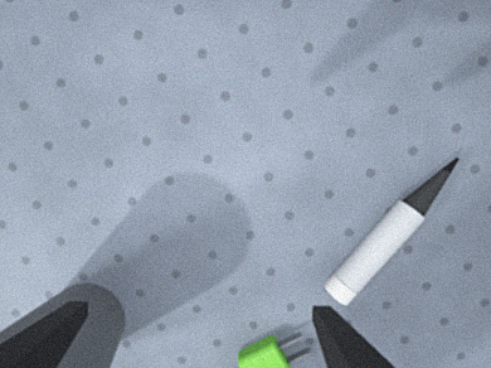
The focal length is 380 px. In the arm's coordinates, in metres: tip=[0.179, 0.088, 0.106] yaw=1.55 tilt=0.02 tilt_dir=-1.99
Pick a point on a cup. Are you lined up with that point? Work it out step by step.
Cup: at (77, 366)
Where the gripper would land: (221, 214)
Error right in the picture ≈ -0.064 m
Error up in the picture ≈ -0.056 m
Picture right, in the arm's axes = (cos(yaw), sin(yaw)) = (cos(1.55), sin(1.55)) = (0.021, 1.000)
Picture up, in the arm's axes = (-sin(yaw), cos(yaw)) = (-1.000, 0.021)
Move = error right × picture right + error up × picture up = -0.064 × (0.021, 1.000) + (-0.056) × (-1.000, 0.021) = (0.055, -0.065) m
New position = tip + move = (0.179, 0.088) + (0.055, -0.065) = (0.234, 0.023) m
Length of the move = √(0.055² + (-0.065)²) = 0.085 m
Lined up (within 0.02 m)? 0.085 ≥ 0.02, so no
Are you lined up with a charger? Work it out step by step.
Charger: at (268, 361)
Where the gripper would land: (221, 214)
Error right in the picture ≈ 0.033 m
Error up in the picture ≈ -0.093 m
Picture right, in the arm's axes = (cos(yaw), sin(yaw)) = (cos(1.55), sin(1.55)) = (0.021, 1.000)
Picture up, in the arm's axes = (-sin(yaw), cos(yaw)) = (-1.000, 0.021)
Move = error right × picture right + error up × picture up = 0.033 × (0.021, 1.000) + (-0.093) × (-1.000, 0.021) = (0.094, 0.031) m
New position = tip + move = (0.179, 0.088) + (0.094, 0.031) = (0.273, 0.119) m
Length of the move = √(0.094² + 0.031²) = 0.099 m
Lined up (within 0.02 m)? 0.099 ≥ 0.02, so no
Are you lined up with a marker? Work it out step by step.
Marker: at (385, 238)
Where the gripper would land: (221, 214)
Error right in the picture ≈ 0.101 m
Error up in the picture ≈ -0.009 m
Picture right, in the arm's axes = (cos(yaw), sin(yaw)) = (cos(1.55), sin(1.55)) = (0.021, 1.000)
Picture up, in the arm's axes = (-sin(yaw), cos(yaw)) = (-1.000, 0.021)
Move = error right × picture right + error up × picture up = 0.101 × (0.021, 1.000) + (-0.009) × (-1.000, 0.021) = (0.011, 0.101) m
New position = tip + move = (0.179, 0.088) + (0.011, 0.101) = (0.190, 0.189) m
Length of the move = √(0.011² + 0.101²) = 0.102 m
Lined up (within 0.02 m)? 0.102 ≥ 0.02, so no
